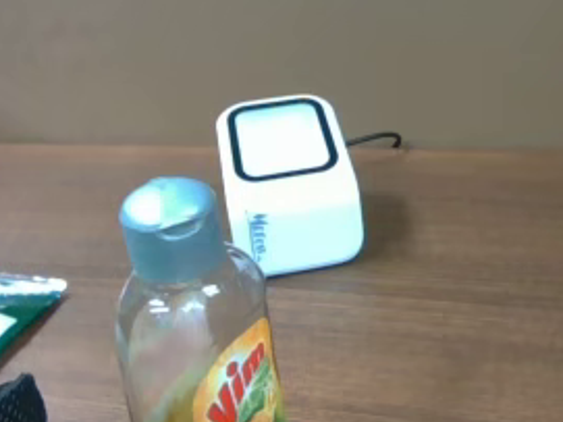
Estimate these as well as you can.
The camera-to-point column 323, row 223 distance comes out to 458 millimetres.
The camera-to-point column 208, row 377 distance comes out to 242 millimetres.
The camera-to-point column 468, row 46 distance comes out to 567 millimetres.
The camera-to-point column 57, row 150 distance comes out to 735 millimetres.
